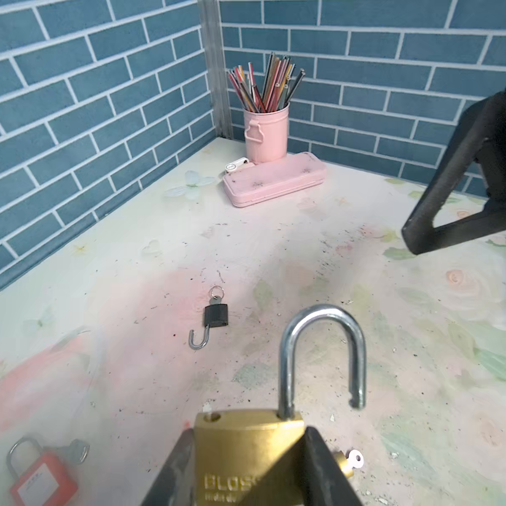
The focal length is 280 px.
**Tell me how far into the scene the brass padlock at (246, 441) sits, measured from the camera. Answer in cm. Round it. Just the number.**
9

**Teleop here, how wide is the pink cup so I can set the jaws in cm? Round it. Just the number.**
9

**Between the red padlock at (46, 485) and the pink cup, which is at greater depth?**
pink cup

